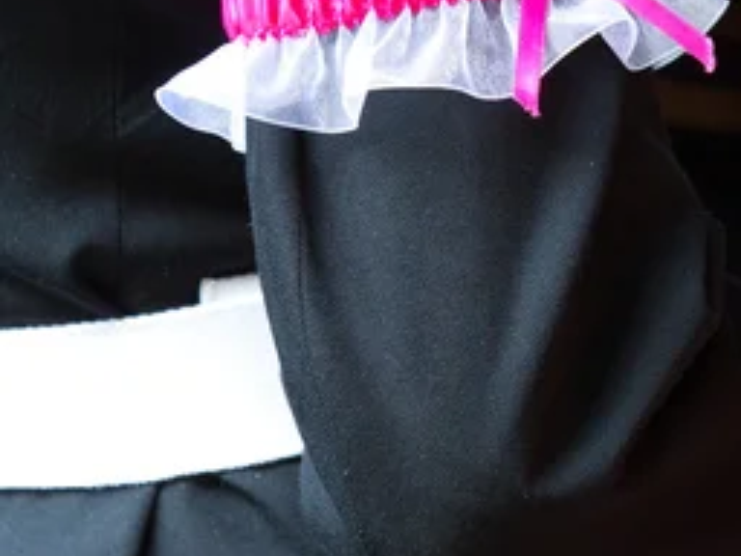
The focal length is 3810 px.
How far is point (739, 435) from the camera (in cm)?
118.0
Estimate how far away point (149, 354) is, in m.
1.230
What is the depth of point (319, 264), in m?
1.139
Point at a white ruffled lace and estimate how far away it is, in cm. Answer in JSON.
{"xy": [424, 53], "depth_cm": 113.2}
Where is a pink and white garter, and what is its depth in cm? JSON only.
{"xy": [447, 7], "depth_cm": 113.7}
